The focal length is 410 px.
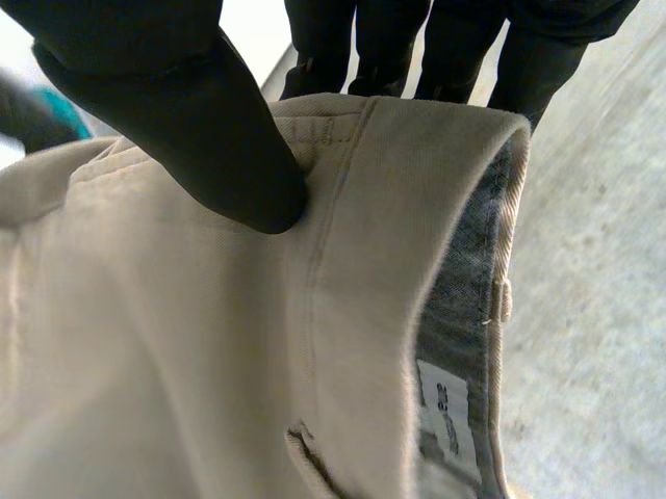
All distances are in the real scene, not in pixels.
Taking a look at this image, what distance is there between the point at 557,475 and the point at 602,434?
0.088 m

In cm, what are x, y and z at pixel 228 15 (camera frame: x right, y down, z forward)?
(-19.0, -43.5, 76.5)

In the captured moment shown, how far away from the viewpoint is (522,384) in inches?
24.18

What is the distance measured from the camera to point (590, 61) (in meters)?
0.622

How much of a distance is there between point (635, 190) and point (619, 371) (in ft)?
0.842

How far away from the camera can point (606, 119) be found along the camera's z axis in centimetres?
60.5

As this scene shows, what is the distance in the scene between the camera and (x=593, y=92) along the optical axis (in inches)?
24.25

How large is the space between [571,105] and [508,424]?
19.66 inches

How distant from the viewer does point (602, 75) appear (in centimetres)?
61.3

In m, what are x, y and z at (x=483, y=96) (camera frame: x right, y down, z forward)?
(0.260, -0.254, 0.688)

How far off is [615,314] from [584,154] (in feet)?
0.785

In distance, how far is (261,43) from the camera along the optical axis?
2.728 feet

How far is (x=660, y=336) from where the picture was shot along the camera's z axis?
21.62 inches

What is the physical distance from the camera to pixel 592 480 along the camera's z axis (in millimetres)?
564

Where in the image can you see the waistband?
(416, 146)
